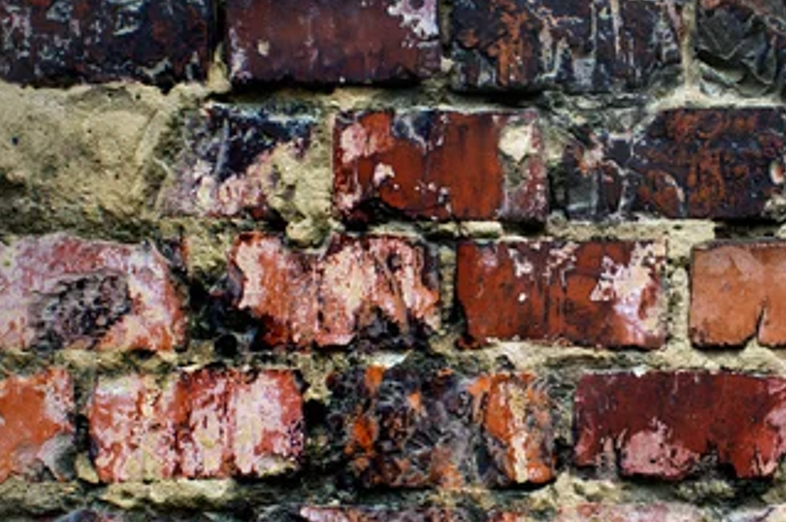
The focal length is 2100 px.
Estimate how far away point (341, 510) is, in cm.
114.5
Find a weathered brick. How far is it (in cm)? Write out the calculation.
Location: (560, 35)
Edge pixels: (454, 28), (678, 43)
Size in pixels = sqrt((678 - 454)^2 + (43 - 28)^2) = 225 px
Real size: about 12.3 cm
Distance = focal length * real size / size in pixels = 2100 * 12.3 / 225 = 114.8 cm
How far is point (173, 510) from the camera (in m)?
1.146
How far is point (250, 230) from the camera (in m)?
1.145
